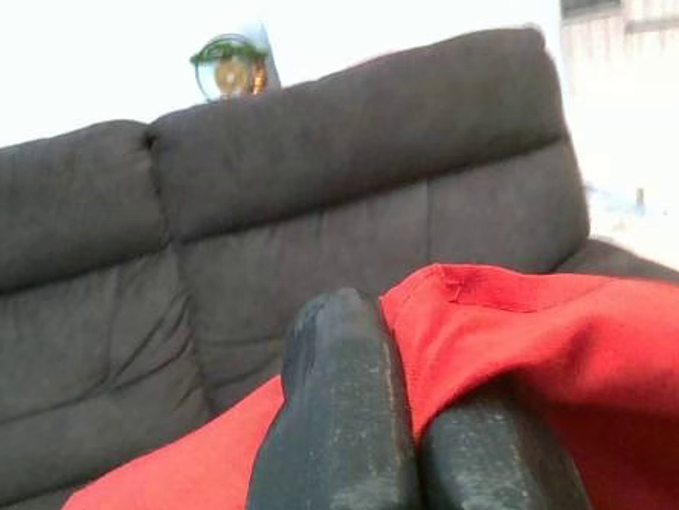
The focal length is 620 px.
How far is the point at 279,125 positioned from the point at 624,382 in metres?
0.877

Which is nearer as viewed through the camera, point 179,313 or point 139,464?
point 139,464

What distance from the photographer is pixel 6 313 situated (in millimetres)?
910

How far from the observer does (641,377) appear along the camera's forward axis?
0.065 m

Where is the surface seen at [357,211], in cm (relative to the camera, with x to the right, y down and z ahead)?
(2.8, -6.6, 95.2)

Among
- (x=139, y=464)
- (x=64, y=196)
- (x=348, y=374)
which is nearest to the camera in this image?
(x=348, y=374)

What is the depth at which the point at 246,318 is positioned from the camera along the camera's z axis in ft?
3.057

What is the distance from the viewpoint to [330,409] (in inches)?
2.36

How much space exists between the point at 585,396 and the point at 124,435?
93.4 cm

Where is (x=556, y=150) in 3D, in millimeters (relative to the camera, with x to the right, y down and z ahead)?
(347, -167, 998)

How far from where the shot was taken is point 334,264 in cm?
93.6

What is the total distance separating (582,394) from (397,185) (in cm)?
90.3

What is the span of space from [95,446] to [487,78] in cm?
79.3

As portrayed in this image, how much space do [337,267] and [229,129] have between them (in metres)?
0.257

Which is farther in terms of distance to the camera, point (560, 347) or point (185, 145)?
point (185, 145)

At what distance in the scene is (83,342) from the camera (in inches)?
35.89

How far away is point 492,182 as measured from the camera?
966 mm

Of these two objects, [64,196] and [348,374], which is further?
[64,196]

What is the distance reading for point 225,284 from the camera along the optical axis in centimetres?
93.7

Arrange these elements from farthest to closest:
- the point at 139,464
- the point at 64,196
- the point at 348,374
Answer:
the point at 64,196
the point at 139,464
the point at 348,374

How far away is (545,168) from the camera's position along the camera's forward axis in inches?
38.60

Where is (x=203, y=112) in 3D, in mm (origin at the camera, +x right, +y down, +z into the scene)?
(-201, -212, 934)

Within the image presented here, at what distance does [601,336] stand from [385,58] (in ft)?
3.085
